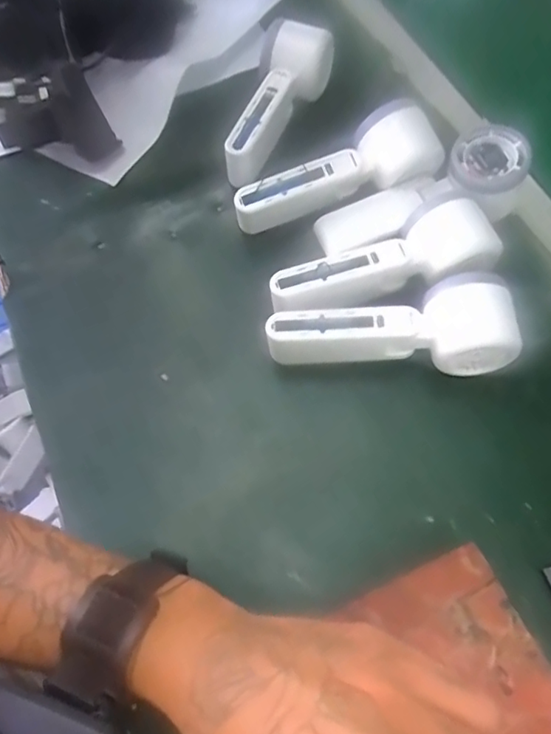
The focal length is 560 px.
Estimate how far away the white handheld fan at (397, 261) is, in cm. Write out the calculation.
Endpoints: (270, 292), (494, 229)
Physical span: about 16.8 cm
Apparent span = sqrt((494 - 270)^2 + (292 - 229)^2) = 233 px
Distance from the camera = focal length * physical span / apparent span = 560 * 16.8 / 233 = 40.4 cm
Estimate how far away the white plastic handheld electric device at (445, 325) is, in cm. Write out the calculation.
Endpoints: (274, 360), (515, 310)
Physical span: about 16.8 cm
Apparent span = sqrt((515 - 274)^2 + (360 - 310)^2) = 246 px
Distance from the camera = focal length * physical span / apparent span = 560 * 16.8 / 246 = 38.2 cm
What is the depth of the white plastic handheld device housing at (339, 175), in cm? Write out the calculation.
Endpoints: (233, 200), (434, 131)
Physical span: about 16.8 cm
Apparent span = sqrt((434 - 233)^2 + (200 - 131)^2) = 213 px
Distance from the camera = focal length * physical span / apparent span = 560 * 16.8 / 213 = 44.2 cm
